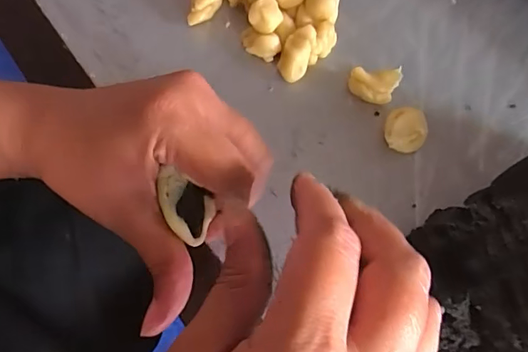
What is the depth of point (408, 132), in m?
0.271
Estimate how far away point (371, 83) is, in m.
0.286
